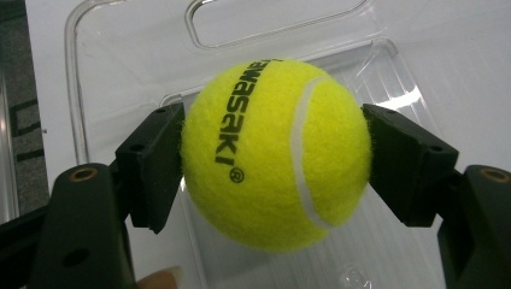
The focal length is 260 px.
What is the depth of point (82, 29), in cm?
17.4
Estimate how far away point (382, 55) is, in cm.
16.2
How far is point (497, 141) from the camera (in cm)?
14.7
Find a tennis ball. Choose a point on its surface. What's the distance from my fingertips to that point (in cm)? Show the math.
Where the fingertips would meet: at (267, 133), depth ≈ 10.8 cm
Tennis ball: at (275, 145), depth ≈ 7.7 cm
Forward = object depth - fingertip depth = 7.7 - 10.8 = -3.1 cm
Right of the fingertips ≈ 0.1 cm
Down from the fingertips ≈ 0.5 cm
Distance = √(forward² + right² + down²) = √((-3.1)² + 0.1² + 0.5²) = 3.1 cm
